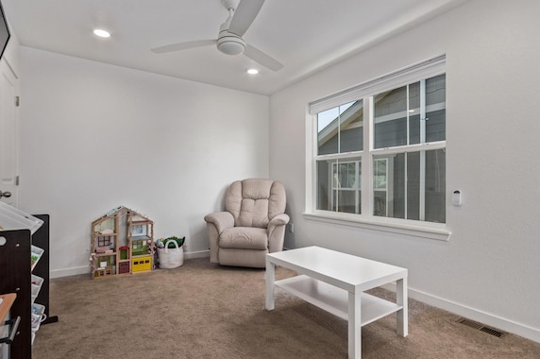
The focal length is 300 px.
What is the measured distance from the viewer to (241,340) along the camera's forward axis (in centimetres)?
204

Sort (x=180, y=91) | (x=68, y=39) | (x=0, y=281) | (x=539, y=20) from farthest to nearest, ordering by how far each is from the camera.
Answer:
(x=180, y=91) > (x=68, y=39) > (x=539, y=20) > (x=0, y=281)

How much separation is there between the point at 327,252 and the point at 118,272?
95.8 inches

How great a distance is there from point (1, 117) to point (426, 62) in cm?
377

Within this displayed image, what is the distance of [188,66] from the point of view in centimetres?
375

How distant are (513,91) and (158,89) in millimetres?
3821

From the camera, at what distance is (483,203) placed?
2294 mm

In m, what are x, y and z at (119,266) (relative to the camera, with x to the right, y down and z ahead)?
(-1.74, 1.01, 3.48)

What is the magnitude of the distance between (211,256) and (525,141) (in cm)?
325

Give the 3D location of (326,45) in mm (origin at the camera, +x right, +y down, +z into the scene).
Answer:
(607, -1442, 3202)

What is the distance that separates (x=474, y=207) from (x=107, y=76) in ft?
13.6

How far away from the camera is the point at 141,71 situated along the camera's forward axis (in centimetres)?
392

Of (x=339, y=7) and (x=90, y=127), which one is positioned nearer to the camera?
(x=339, y=7)

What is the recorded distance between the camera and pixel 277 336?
2086 mm

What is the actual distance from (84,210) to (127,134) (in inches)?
41.2

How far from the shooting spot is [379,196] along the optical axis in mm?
3239

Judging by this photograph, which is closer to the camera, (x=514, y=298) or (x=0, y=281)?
(x=0, y=281)

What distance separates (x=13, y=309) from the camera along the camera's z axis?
1427 mm

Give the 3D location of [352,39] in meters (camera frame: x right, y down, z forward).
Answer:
(0.85, -1.44, 3.05)

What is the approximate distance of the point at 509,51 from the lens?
216 cm

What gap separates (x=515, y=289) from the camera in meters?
2.12

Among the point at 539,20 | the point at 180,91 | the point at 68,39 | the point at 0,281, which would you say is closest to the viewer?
the point at 0,281

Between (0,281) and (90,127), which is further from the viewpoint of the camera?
(90,127)
